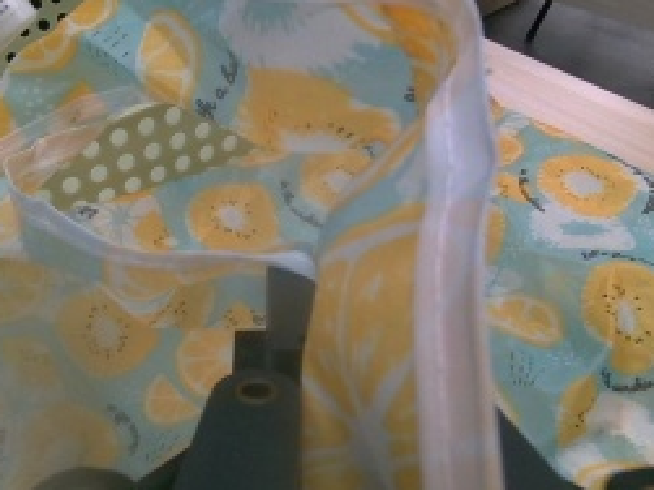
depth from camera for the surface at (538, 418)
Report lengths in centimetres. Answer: 23.1
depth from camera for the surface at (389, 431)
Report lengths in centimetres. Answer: 6.7
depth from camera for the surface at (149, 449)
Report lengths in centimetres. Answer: 21.2
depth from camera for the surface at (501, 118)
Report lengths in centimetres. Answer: 38.0
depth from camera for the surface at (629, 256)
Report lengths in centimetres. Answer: 28.2
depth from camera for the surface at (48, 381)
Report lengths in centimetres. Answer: 23.2
